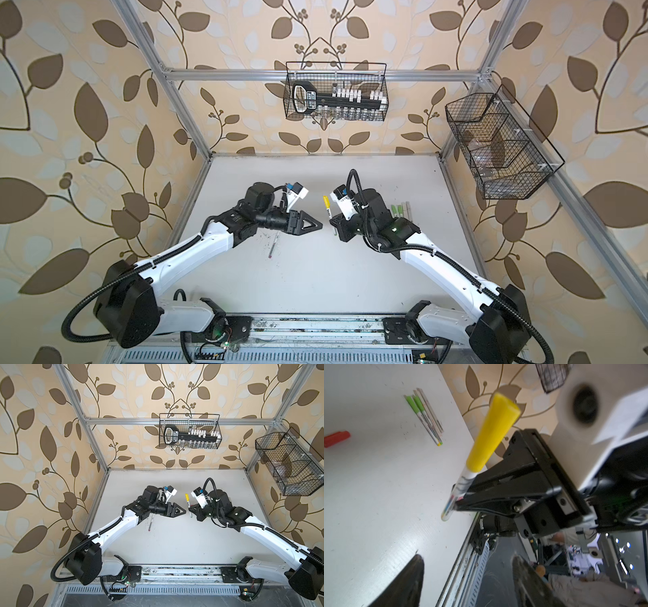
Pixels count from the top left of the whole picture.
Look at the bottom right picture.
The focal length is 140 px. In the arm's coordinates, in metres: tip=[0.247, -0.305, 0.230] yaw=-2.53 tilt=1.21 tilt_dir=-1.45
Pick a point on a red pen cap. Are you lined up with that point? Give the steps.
Red pen cap: at (335, 438)
Where the gripper would land if it went straight down: (357, 566)
Gap right in the image ≈ -0.091 m
Gap up in the image ≈ 0.169 m
Image right, in the arm's axes = (cos(yaw), sin(yaw)) = (cos(-2.53), sin(-2.53)) = (-0.819, -0.574)
Image up, in the arm's axes = (-sin(yaw), cos(yaw)) = (0.574, -0.819)
Move = gap right · image right + gap up · image up = -0.091 · (-0.819, -0.574) + 0.169 · (0.574, -0.819) = (0.172, -0.086) m
New position = tip + move = (0.247, -0.305) + (0.172, -0.086) = (0.419, -0.391) m
Length of the move = √(0.172² + (-0.086)²) = 0.192 m
Lined up (within 0.02 m)? 0.192 ≥ 0.02, so no
